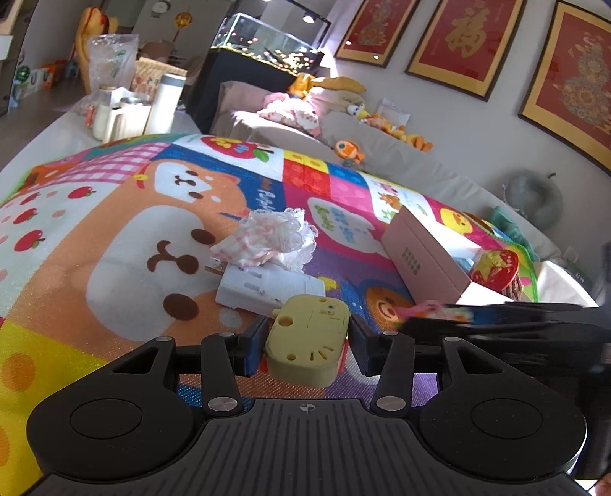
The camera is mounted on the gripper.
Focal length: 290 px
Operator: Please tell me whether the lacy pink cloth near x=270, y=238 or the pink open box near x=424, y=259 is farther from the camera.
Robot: the pink open box
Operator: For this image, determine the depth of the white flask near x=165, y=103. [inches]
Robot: 22.7 in
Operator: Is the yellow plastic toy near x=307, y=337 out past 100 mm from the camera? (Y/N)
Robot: Y
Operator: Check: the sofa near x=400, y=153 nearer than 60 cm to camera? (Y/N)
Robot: N
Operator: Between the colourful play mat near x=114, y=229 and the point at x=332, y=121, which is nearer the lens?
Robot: the colourful play mat near x=114, y=229
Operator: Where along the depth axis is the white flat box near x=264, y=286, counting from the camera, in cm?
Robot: 19.0 cm
